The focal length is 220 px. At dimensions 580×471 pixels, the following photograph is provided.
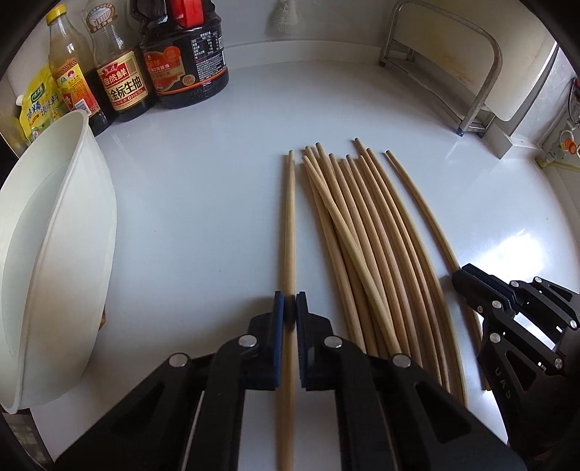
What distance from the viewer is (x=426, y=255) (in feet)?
0.46

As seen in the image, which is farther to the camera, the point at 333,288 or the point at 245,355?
the point at 333,288

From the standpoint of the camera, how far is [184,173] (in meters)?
0.17

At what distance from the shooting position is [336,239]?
0.14m

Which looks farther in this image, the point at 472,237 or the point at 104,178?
the point at 472,237

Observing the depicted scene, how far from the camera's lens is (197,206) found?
0.15m

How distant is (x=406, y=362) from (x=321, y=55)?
1.350 feet

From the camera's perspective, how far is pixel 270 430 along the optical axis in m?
0.10

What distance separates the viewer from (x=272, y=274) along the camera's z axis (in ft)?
0.44

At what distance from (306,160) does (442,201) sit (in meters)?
0.13

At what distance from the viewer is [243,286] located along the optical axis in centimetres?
13.2

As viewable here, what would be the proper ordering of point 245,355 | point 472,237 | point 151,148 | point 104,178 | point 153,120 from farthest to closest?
point 153,120, point 151,148, point 472,237, point 104,178, point 245,355

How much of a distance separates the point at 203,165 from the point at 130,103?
17.4 centimetres

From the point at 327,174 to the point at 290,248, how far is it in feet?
0.22

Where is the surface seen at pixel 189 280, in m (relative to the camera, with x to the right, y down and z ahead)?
(-0.064, 0.024, 0.132)

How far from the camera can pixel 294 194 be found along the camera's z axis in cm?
15.9

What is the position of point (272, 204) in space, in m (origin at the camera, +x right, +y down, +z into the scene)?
(-0.012, -0.027, 0.156)
